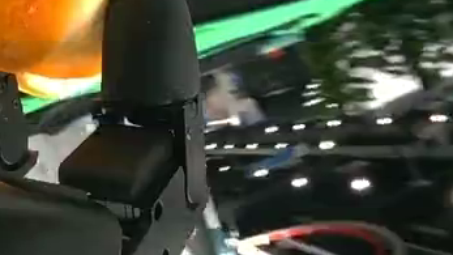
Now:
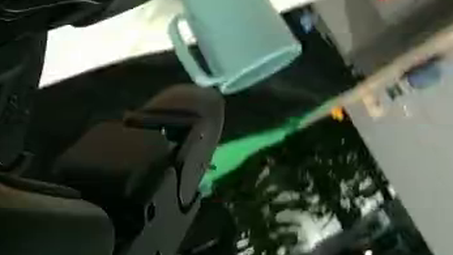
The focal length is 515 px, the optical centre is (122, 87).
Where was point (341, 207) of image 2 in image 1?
[420, 68]
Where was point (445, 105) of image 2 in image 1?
out of view
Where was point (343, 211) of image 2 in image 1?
[423, 72]
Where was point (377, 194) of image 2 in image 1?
out of view
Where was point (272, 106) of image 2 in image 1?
out of view
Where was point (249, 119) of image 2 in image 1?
out of view
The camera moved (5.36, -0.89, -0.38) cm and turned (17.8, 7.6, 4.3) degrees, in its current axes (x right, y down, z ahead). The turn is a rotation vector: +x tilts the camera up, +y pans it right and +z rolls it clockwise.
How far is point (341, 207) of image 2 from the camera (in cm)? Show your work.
In image 1: (420, 68)
Lens distortion: small
Corrected for the turn = (420, 68) rotated by (-17.8, -7.6, -4.3) degrees = (346, 208)
Parallax in x = 346 - 341 = 5 px, too small to triangulate
Estimated depth ≈ 381.9 cm
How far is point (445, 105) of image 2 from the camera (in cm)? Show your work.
In image 1: out of view, so can't triangulate
Estimated depth ≈ 211.8 cm
